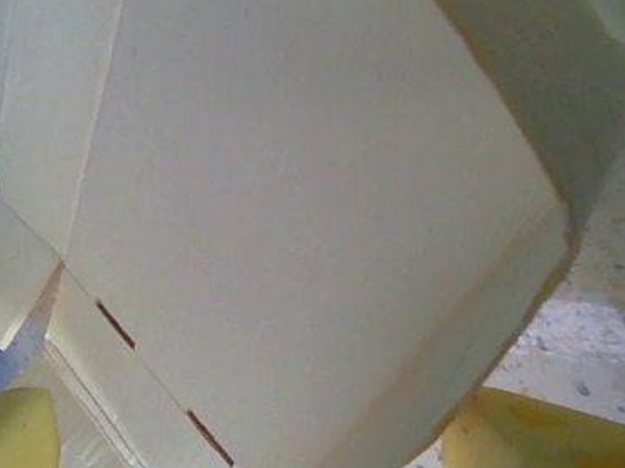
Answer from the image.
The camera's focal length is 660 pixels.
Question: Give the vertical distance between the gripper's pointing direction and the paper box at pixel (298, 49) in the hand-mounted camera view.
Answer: 0.038 m up

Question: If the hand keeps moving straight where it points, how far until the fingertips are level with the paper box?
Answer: ~0.054 m

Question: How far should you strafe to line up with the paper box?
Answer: 0.009 m right

